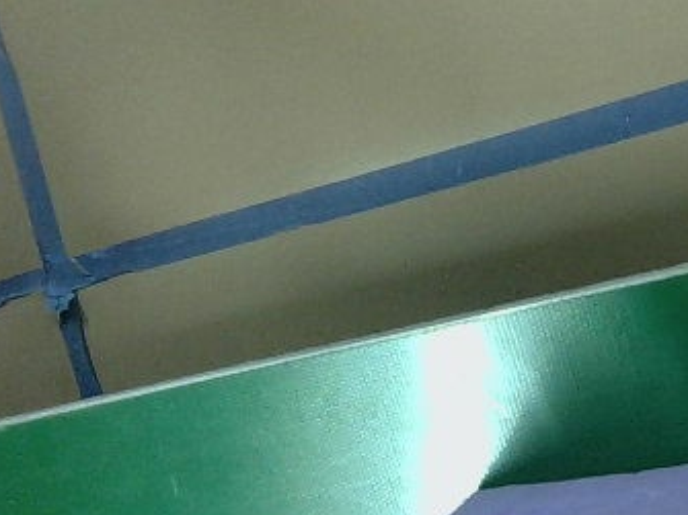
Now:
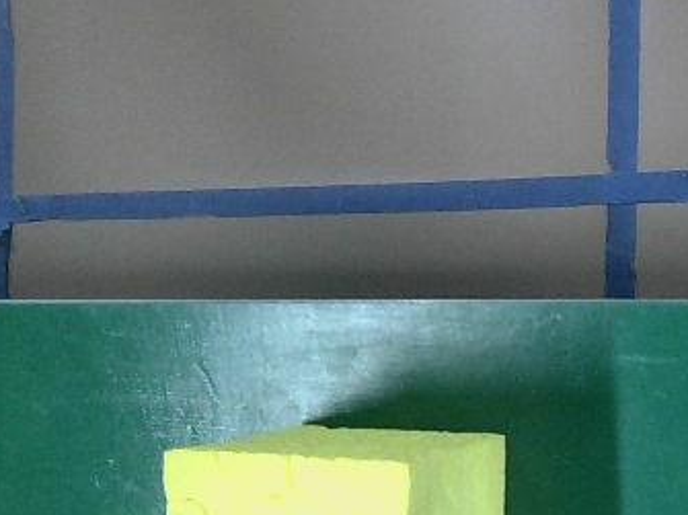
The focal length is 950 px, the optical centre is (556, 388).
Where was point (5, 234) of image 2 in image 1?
[72, 306]
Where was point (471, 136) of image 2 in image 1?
[610, 43]
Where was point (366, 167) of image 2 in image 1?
[484, 116]
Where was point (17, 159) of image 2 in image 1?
[61, 213]
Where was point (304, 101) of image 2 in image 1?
[386, 54]
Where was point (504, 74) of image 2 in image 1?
out of view
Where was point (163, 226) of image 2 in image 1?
[253, 251]
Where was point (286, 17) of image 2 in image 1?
out of view
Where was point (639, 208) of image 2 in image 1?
out of view
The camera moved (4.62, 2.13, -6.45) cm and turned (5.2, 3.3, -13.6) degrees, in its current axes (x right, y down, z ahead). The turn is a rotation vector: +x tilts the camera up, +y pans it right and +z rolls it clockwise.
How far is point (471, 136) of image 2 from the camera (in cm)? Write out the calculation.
Same point in image 1: (610, 43)
Lens distortion: small
Without the rotation = (610, 43) rotated by (-5.2, -3.3, 13.6) degrees = (622, 153)
Parallax in x = 622 − 471 = 151 px
Pixels from centre = 622 − 556 = 66 px
Depth = (focal length × move right − pixels from centre × move ahead) / parallax = (950 × 4.62 − 66 × (-6.45)) / 151 = (4389 − (-425.7)) / 151 = 4814.7 / 151 = 31.9 cm
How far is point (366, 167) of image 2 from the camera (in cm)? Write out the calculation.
Same point in image 1: (484, 116)
Lens distortion: small
Without the rotation = (484, 116) rotated by (-5.2, -3.3, 13.6) degrees = (486, 190)
Parallax in x = 486 − 366 = 120 px
Pixels from centre = 486 − 556 = -70 px
Depth = (focal length × move right − pixels from centre × move ahead) / parallax = (950 × 4.62 − (-70) × (-6.45)) / 120 = (4389 − 451.5) / 120 = 3937.5 / 120 = 32.8 cm
